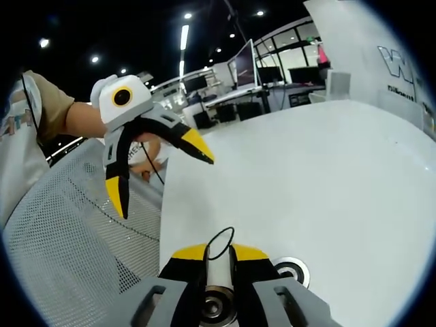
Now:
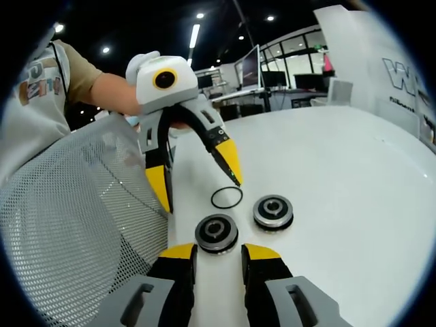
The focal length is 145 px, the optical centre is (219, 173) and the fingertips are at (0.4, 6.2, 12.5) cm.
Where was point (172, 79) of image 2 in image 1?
[128, 95]
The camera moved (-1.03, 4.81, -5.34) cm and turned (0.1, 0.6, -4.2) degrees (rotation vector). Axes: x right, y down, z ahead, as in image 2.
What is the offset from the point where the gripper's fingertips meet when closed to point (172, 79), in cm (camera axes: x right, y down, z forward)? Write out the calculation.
Match in image 1: (128, 95)
Lens distortion: too large to triangulate
Depth ~ 13.4 cm
Right of the camera ~ -5.5 cm
Down from the camera ~ -10.8 cm
Offset = (right, down, depth) - fingertips = (-5.5, -10.8, 13.4) - (0.4, 6.2, 12.5) = (-5.9, -17.0, 0.9) cm
Between the fingers? no
